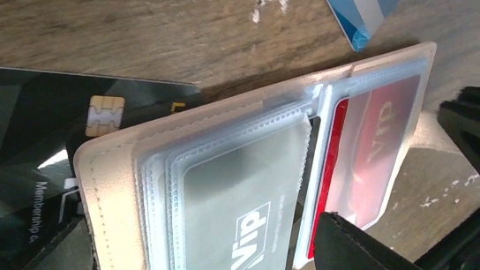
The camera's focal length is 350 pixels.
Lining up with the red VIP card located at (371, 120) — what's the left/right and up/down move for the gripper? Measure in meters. 0.069 to the right and 0.009 up
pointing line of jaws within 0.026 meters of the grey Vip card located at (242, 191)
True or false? true
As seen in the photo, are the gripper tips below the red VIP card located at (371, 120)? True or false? true
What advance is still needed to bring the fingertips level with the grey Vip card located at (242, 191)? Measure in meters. 0.014
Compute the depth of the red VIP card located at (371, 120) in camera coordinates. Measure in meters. 0.140
